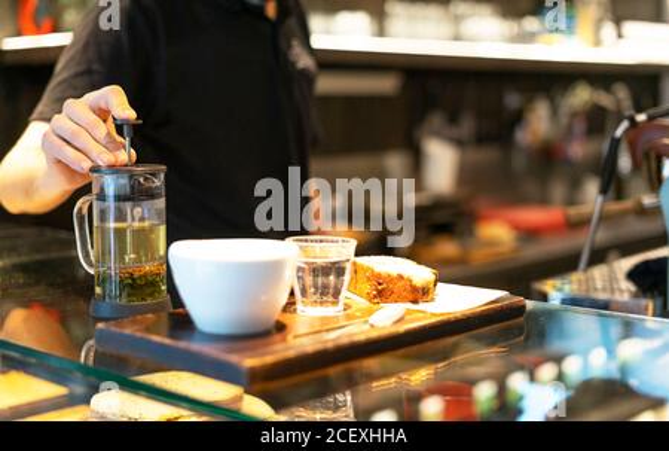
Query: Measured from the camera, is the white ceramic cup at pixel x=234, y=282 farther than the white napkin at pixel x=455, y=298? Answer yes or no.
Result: no
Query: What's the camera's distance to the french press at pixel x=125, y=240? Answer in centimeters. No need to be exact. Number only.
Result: 143
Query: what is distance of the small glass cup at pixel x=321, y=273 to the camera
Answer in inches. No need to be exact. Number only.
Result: 54
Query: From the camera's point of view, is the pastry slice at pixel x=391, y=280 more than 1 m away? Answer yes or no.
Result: yes
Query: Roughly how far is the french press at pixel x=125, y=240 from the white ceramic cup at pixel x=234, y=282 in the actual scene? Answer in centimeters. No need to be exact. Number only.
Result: 22
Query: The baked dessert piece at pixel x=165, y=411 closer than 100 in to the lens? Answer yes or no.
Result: yes
